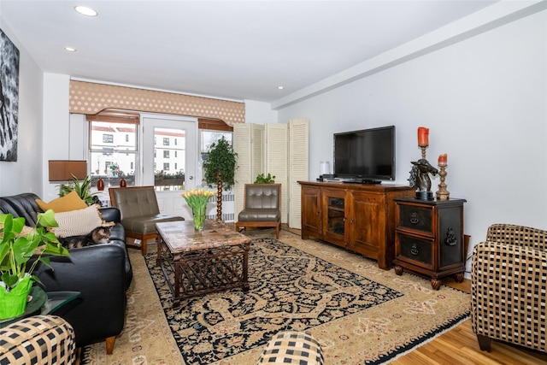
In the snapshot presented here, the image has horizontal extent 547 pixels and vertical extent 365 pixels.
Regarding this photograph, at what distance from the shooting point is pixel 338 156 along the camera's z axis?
443 centimetres

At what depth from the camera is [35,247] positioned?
113 centimetres

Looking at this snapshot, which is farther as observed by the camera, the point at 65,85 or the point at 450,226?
the point at 65,85

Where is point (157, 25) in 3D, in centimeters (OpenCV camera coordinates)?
(-121, -165, 293)

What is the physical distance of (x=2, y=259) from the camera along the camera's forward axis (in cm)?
104

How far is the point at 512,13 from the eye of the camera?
2.47m

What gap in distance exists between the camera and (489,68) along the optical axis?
111 inches

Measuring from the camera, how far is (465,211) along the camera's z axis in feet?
9.93

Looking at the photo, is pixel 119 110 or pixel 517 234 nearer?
pixel 517 234

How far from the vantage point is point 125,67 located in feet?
13.6

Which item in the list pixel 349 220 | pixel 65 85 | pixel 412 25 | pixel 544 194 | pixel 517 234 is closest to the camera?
pixel 517 234

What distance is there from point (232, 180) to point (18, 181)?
323 centimetres

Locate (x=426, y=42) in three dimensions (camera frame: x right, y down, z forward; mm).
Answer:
(1727, -1578, 3148)

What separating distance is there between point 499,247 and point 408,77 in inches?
104

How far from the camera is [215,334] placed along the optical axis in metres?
1.92

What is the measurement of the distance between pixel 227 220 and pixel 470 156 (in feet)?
14.9

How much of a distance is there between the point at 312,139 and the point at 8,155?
172 inches

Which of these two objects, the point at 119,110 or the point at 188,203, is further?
the point at 119,110

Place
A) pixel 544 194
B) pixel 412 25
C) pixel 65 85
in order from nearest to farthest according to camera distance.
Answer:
1. pixel 544 194
2. pixel 412 25
3. pixel 65 85

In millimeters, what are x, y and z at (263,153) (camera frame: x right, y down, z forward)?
(-211, -623, 6000)

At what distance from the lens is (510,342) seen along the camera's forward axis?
64.4 inches

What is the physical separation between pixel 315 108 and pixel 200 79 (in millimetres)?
2144

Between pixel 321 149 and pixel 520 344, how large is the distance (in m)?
3.96
